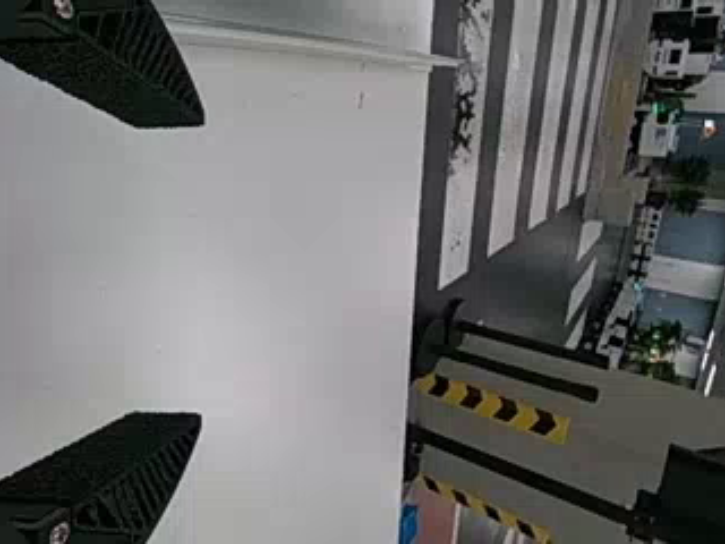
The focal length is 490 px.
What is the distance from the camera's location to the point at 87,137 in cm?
28.5

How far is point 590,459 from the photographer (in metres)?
2.322

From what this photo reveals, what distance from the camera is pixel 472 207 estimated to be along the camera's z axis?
2861 millimetres

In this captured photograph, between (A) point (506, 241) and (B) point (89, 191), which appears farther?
(A) point (506, 241)

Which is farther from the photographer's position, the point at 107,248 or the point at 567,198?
the point at 567,198

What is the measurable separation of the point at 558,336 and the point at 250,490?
21.923ft

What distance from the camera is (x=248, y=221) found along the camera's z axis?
0.396m

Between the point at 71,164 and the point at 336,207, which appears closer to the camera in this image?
the point at 71,164

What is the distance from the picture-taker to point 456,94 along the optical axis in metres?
2.356

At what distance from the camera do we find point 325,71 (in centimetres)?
43.2

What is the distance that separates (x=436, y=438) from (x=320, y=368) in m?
1.408

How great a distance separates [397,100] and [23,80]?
1.192ft

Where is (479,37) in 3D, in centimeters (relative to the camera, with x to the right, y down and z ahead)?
(59.1, -118.5, 243.7)

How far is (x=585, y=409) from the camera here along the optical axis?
252.2 cm

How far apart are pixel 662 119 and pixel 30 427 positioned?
9365mm

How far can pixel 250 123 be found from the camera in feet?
1.237

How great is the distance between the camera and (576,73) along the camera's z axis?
429.7 cm

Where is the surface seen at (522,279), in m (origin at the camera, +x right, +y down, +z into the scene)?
(1.377, 0.069, 4.163)

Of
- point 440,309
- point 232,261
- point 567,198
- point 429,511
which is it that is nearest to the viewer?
point 232,261

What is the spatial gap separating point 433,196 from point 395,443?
71.31 inches

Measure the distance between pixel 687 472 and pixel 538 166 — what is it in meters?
2.864

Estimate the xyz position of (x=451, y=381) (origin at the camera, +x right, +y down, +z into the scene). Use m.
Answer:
(0.486, 0.595, 2.637)

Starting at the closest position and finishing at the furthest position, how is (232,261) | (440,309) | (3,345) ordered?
(3,345) → (232,261) → (440,309)
